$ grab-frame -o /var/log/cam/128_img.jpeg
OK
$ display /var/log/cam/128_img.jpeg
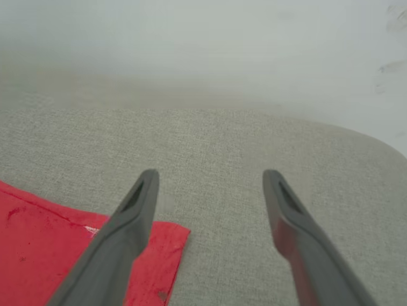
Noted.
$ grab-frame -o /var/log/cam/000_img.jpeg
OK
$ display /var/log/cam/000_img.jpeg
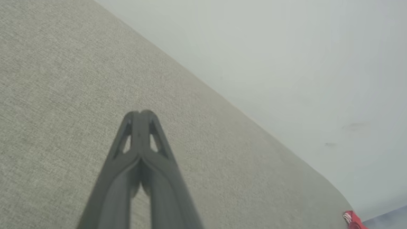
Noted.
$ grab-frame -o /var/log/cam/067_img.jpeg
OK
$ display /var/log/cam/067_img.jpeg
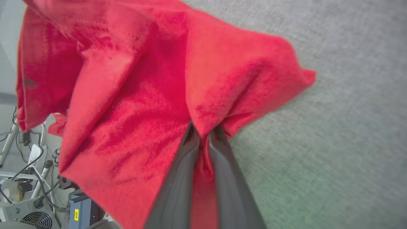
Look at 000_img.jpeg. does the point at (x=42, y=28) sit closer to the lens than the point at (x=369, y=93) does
yes
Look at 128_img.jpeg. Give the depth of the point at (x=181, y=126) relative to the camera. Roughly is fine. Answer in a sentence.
From the lens, the point at (x=181, y=126) is about 328 millimeters away.
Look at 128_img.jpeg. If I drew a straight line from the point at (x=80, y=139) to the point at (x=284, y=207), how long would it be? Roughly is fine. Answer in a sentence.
The actual distance between the point at (x=80, y=139) and the point at (x=284, y=207) is close to 265 millimeters.
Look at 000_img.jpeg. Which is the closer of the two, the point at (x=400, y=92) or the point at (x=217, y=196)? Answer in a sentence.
Between the point at (x=400, y=92) and the point at (x=217, y=196), the lens is nearest to the point at (x=217, y=196).
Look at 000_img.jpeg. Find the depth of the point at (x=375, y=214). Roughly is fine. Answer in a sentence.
The distance from the camera to the point at (x=375, y=214) is 1215 millimeters.
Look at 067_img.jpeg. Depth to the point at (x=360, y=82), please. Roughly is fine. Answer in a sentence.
The distance from the camera to the point at (x=360, y=82) comes out to 90 millimeters.
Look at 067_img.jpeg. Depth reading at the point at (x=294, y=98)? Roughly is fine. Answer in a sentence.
The z-distance from the camera to the point at (x=294, y=98) is 100 millimeters.
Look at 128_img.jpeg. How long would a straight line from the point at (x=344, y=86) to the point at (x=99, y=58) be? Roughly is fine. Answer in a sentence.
Going straight from the point at (x=344, y=86) to the point at (x=99, y=58) covers 509 millimeters.
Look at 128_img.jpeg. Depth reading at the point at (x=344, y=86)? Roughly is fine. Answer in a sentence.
The point at (x=344, y=86) lies at roughly 511 millimeters from the camera.
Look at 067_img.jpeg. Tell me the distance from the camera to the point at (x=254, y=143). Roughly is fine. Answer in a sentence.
Relative to the camera, the point at (x=254, y=143) sits at a depth of 107 millimeters.
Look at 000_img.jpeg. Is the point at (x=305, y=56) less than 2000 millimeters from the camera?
yes
